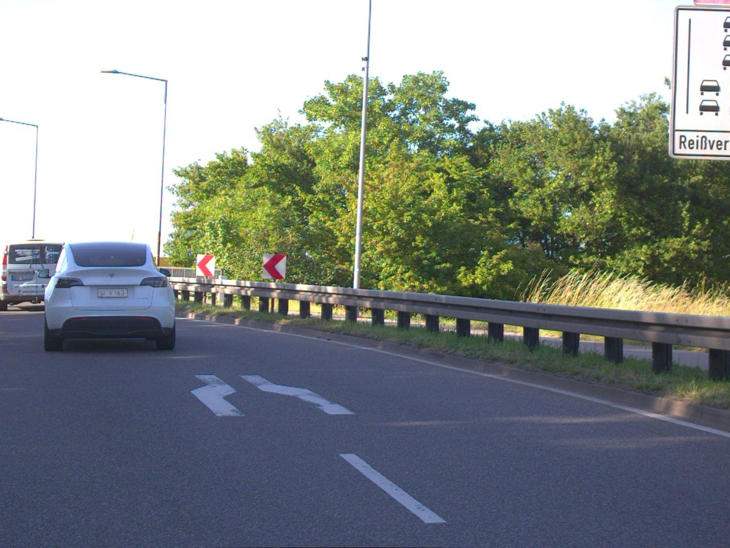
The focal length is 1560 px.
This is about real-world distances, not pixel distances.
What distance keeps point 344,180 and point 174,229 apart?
8444mm

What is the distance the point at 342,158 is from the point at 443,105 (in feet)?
16.9

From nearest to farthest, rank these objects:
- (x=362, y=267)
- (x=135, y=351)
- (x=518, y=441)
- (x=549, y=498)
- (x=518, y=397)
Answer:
(x=549, y=498)
(x=518, y=441)
(x=518, y=397)
(x=135, y=351)
(x=362, y=267)

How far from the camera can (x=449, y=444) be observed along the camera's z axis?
12249mm

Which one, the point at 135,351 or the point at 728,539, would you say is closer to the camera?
the point at 728,539

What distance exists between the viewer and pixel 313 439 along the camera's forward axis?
12.6 meters

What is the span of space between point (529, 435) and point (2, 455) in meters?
4.28

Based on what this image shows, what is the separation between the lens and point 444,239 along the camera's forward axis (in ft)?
159

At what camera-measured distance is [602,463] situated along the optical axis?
438 inches

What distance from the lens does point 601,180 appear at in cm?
5755

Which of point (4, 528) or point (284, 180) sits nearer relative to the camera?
point (4, 528)

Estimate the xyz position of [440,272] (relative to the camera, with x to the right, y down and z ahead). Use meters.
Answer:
(2.32, -0.04, 48.20)

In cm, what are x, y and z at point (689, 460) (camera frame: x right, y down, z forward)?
(235, 134, 1139)

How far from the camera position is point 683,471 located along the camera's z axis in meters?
10.7

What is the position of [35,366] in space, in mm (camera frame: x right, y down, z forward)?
(-4315, 1198, 20386)

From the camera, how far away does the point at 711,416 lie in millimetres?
13389

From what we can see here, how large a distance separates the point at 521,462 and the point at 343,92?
174 feet

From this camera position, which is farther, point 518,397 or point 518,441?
point 518,397

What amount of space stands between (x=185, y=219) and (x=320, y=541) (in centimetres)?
5523

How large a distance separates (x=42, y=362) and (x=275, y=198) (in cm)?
2889

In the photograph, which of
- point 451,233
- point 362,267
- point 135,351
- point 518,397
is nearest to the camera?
point 518,397

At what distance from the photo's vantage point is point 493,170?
63329mm

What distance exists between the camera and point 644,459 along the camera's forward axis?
37.3 ft
